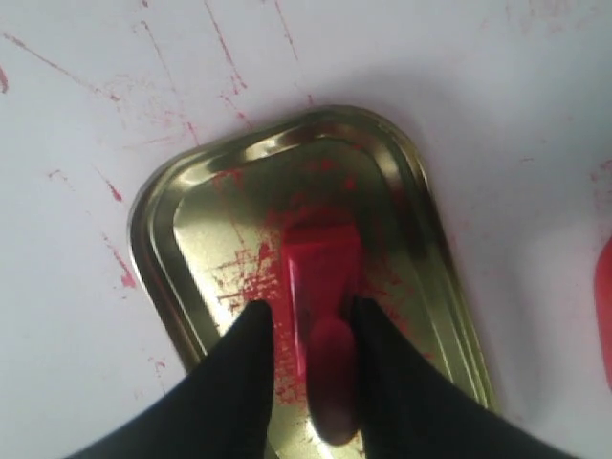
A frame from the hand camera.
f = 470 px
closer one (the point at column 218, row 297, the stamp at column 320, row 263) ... The stamp at column 320, row 263.
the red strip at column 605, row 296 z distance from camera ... 139 mm.
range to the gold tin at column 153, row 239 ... 140 mm.
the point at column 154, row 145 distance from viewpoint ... 135 mm.
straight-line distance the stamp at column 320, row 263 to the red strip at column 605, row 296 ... 86 mm.
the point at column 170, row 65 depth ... 129 mm.
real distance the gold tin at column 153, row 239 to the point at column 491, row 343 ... 110 mm.
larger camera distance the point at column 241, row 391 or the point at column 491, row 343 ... The point at column 491, row 343.
